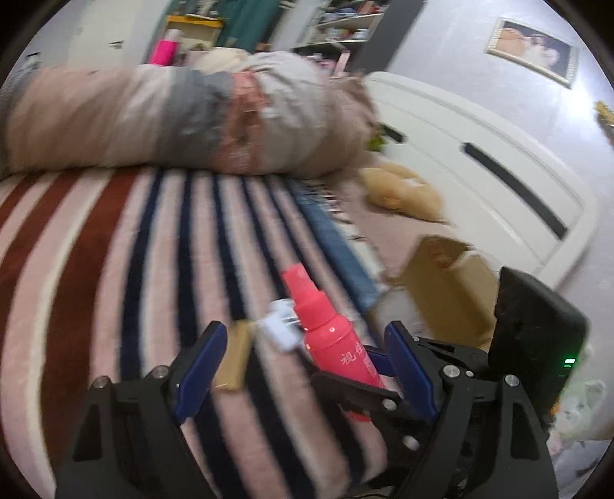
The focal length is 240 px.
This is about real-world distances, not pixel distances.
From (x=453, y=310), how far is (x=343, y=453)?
0.670ft

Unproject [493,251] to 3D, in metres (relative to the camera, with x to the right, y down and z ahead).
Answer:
(0.635, -0.029, 0.613)

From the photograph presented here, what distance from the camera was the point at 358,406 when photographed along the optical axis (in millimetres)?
114

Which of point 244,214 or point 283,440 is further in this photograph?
point 244,214

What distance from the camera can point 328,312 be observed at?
139 mm

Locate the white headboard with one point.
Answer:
(499, 161)

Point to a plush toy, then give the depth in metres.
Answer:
(403,192), 0.559 metres

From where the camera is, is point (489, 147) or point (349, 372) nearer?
point (349, 372)

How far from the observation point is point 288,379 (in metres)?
0.246

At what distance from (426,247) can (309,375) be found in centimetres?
21.2

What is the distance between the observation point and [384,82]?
1.028m

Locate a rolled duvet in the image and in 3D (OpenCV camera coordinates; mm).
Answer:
[184,115], at (-254, -300, 375)

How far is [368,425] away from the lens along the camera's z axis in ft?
0.749

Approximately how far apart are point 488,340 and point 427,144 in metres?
0.936

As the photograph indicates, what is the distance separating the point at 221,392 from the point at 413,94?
4.376 feet

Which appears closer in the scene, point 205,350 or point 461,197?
point 205,350

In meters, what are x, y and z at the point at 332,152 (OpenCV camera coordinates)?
(0.075, -0.302, 0.612)

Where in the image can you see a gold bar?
(234, 361)

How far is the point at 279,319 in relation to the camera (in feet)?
0.945

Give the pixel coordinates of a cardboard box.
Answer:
(449, 284)

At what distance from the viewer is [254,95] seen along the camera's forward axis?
0.441m

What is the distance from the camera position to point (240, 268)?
342mm

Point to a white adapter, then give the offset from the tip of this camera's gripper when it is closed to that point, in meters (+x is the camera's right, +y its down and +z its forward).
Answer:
[276, 330], offset (-0.036, 0.052, 0.146)
